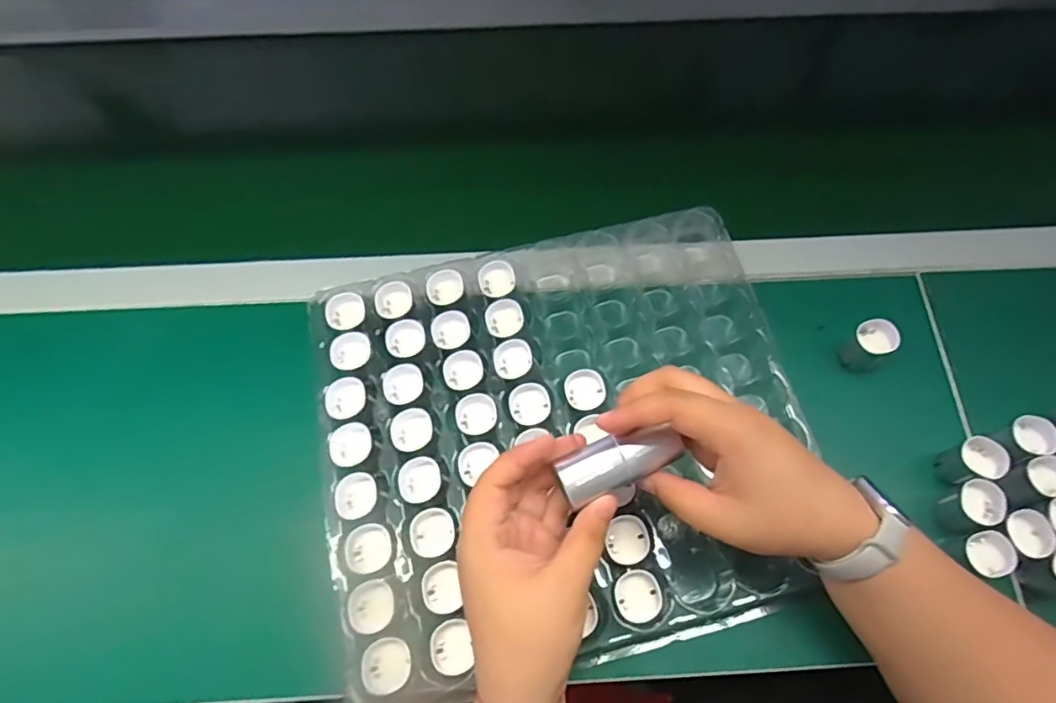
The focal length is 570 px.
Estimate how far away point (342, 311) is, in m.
0.429
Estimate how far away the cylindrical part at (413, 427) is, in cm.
40.0
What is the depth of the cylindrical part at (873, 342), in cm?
43.7
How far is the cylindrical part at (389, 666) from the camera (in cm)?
34.2
